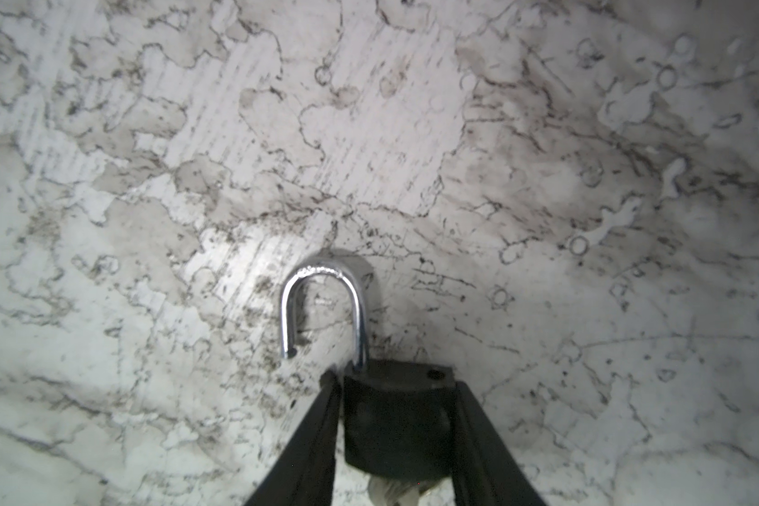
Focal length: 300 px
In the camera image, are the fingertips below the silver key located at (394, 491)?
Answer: no
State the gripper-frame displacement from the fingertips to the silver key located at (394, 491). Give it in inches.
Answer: right: 0.0, down: 0.8 and back: 0.5
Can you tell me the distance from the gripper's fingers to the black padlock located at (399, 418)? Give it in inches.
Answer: 0.5
